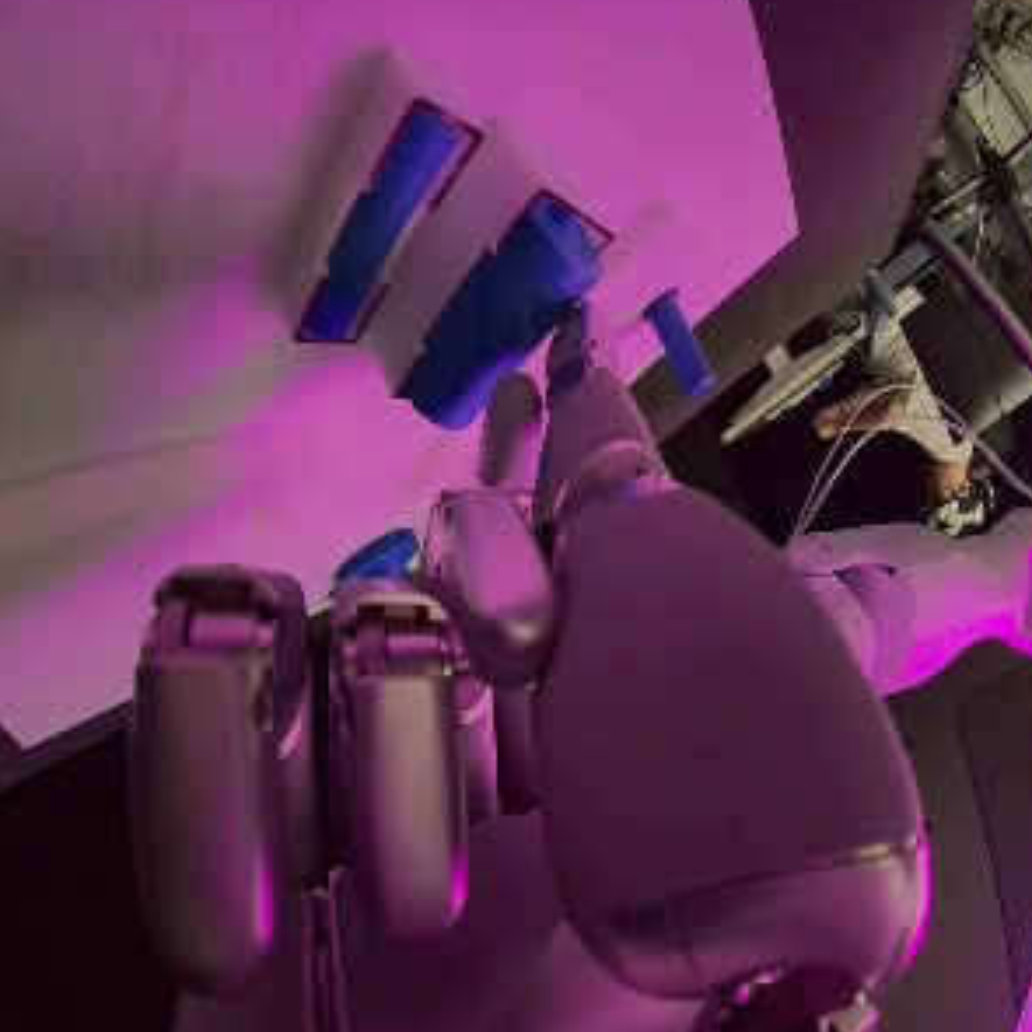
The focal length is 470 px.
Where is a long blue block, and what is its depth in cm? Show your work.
Pixel: (495, 316)
Endpoints: (417, 407), (584, 218)
Size in pixels = sqrt((584 - 417)^2 + (407 - 218)^2) = 252 px
Physical size: about 6.2 cm
Distance = focal length * physical size / size in pixels = 470 * 6.2 / 252 = 11.6 cm
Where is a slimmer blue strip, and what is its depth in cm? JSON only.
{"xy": [383, 211], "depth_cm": 8.2}
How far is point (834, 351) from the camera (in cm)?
134.0
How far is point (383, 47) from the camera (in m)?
0.06
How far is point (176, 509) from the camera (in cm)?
12.5
